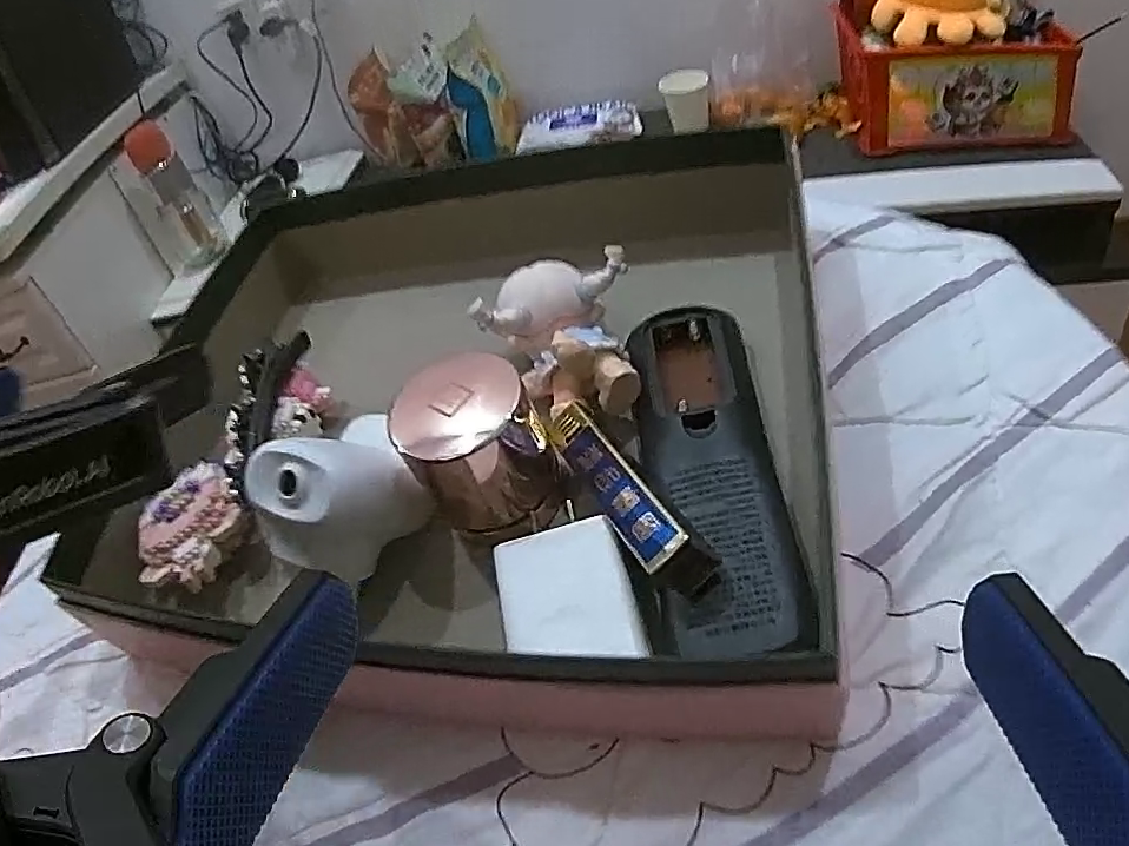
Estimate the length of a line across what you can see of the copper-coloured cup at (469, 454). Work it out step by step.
Physical size ≈ 4.2 cm
Opposite edges: (419, 479), (538, 421)
Size in the image = √((538 − 419)² + (479 − 421)²) = 132 px
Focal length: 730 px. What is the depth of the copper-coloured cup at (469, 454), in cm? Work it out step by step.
Distance from the camera = focal length × physical size ÷ size in the image = 730 × 4.2 ÷ 132 = 23.2 cm
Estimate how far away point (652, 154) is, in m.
0.318
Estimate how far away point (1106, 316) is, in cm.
96.0
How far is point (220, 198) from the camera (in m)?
1.166
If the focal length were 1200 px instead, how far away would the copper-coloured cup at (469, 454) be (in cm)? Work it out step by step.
Distance from the camera = focal length × physical size ÷ size in the image = 1200 × 4.2 ÷ 132 = 38.2 cm
